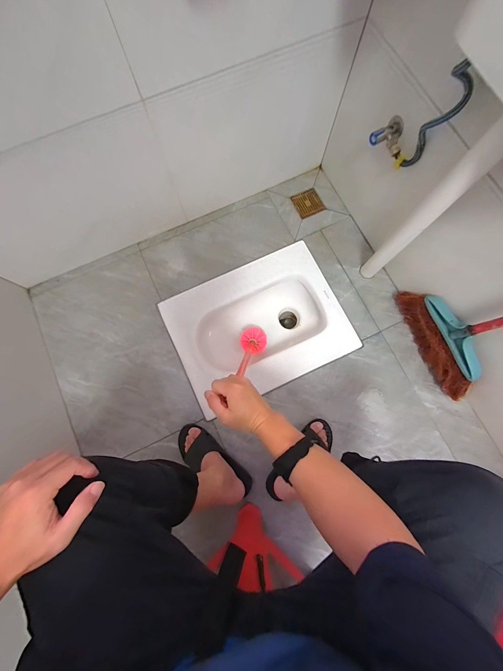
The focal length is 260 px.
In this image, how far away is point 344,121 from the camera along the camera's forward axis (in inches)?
30.68

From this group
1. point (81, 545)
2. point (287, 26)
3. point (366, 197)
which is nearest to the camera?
point (81, 545)

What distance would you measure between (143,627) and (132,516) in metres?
0.118

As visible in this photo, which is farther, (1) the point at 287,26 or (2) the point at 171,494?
(1) the point at 287,26

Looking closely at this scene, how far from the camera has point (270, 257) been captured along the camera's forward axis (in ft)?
2.904

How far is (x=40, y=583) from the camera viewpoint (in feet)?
1.050

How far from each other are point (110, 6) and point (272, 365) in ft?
2.628

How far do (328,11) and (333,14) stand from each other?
0.016m

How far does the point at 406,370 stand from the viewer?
0.821m

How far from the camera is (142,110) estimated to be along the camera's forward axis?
552mm

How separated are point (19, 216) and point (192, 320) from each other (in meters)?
0.526

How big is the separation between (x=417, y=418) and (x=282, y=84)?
986 millimetres

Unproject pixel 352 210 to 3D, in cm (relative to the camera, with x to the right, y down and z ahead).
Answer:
(35.6, -44.3, 92.0)

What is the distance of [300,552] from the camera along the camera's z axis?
2.274 feet

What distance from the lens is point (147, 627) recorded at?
1.047 ft

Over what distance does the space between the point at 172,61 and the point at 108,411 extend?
0.871 metres

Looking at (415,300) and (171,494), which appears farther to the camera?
(415,300)

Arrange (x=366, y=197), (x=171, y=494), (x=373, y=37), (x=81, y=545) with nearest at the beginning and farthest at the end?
1. (x=81, y=545)
2. (x=171, y=494)
3. (x=373, y=37)
4. (x=366, y=197)

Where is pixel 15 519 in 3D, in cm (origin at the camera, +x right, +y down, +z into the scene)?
(-25.1, 19.5, 27.7)

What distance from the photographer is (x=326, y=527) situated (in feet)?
1.098

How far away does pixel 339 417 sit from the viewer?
0.795 m

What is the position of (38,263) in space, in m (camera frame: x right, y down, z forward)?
(-0.684, -0.232, 0.837)

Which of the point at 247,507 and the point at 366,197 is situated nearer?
the point at 247,507
